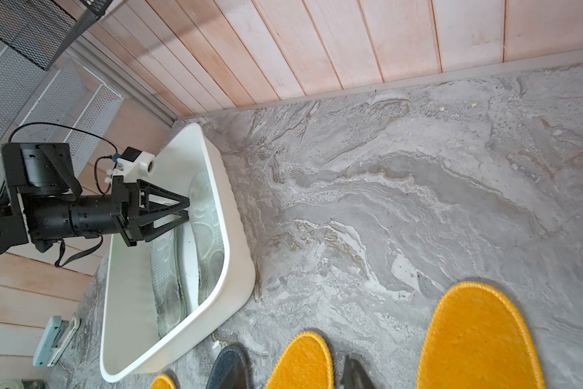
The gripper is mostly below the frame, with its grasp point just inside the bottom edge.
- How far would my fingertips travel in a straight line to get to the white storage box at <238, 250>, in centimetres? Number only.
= 24.7
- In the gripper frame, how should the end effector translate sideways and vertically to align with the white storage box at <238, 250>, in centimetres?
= 7.4 left, 9.0 down
